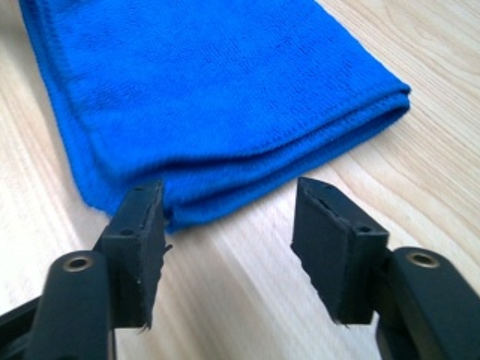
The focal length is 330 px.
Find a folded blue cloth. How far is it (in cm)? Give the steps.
Location: (209, 96)
Endpoints: (56, 116), (401, 116)
Span in the image = 401 - 56 = 345 px
Actual span ~ 17.0 cm
Depth = focal length * actual span / span in the image = 330 * 17.0 / 345 = 16.3 cm
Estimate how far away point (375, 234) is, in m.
0.067
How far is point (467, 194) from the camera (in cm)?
15.4
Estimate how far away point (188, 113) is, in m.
0.155
